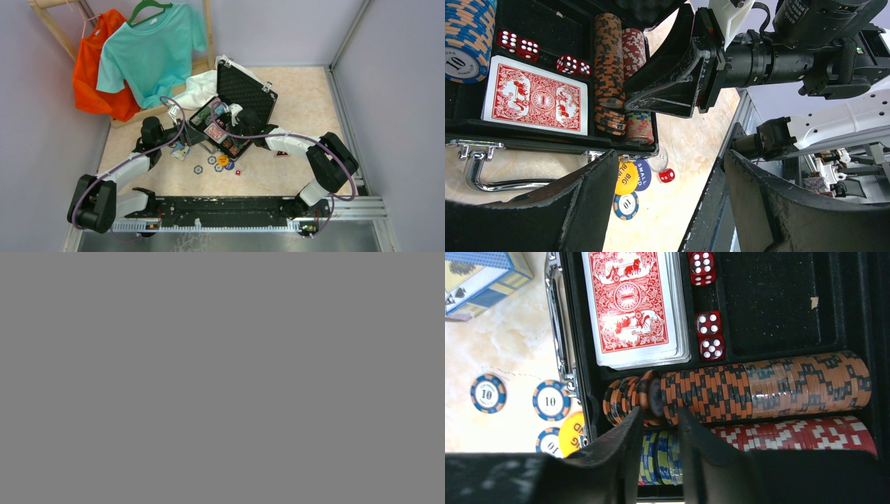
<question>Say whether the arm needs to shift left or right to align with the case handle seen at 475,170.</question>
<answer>For the case handle seen at 475,170, it's left.</answer>
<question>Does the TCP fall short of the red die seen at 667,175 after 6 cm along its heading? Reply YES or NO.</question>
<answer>YES</answer>
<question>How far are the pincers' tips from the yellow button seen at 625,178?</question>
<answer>Around 16.6 cm to the yellow button seen at 625,178.</answer>
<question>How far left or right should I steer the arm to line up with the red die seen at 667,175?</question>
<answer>0.6 cm left, roughly.</answer>
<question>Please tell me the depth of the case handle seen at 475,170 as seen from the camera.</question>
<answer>Somewhere near 17.3 cm.</answer>
